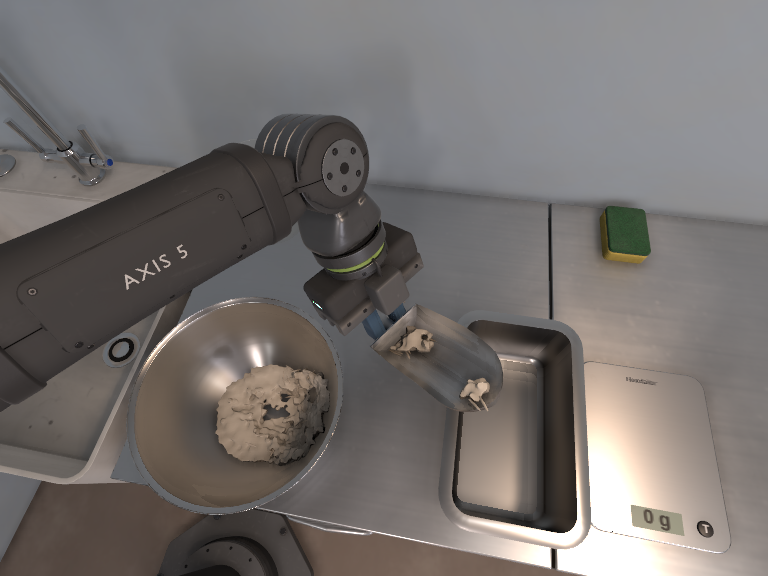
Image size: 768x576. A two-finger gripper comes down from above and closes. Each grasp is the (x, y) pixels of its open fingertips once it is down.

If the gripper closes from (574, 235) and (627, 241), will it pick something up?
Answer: No

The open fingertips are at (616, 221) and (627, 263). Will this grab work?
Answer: No

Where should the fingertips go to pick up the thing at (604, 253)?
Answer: [[595, 252], [651, 259]]

